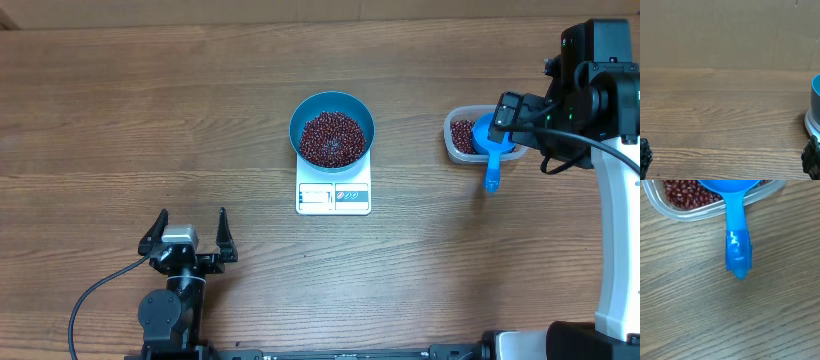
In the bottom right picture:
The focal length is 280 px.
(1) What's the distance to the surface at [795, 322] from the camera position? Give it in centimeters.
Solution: Roughly 38.5 centimeters
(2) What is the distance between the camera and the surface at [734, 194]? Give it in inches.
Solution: Roughly 11.0 inches
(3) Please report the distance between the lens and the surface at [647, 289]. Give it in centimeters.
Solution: Roughly 37.6 centimeters
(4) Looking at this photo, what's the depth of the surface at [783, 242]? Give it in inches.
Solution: Roughly 14.4 inches
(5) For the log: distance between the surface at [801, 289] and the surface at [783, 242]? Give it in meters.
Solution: Roughly 0.066 meters
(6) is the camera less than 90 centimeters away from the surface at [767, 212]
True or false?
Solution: True
